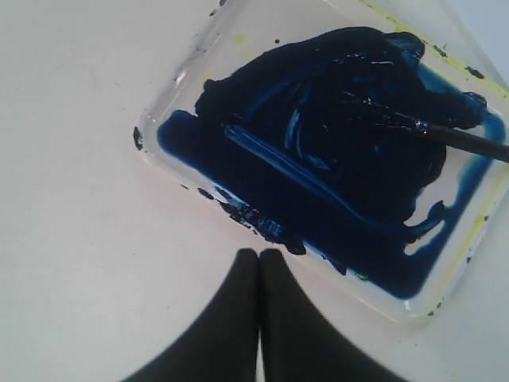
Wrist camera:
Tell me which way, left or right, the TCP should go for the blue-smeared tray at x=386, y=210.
right

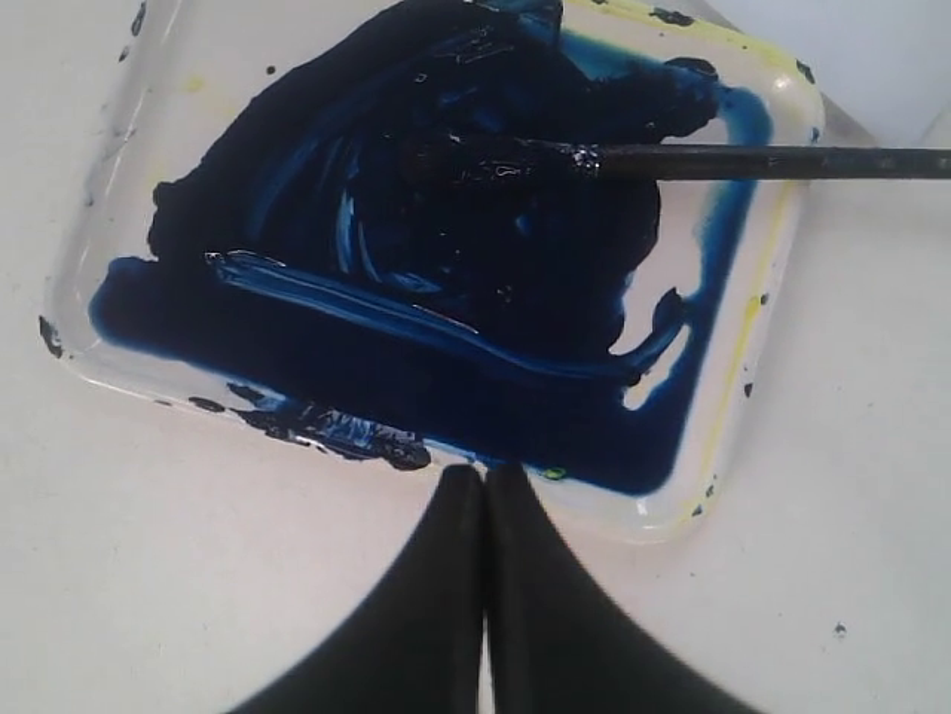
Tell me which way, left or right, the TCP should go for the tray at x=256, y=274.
left

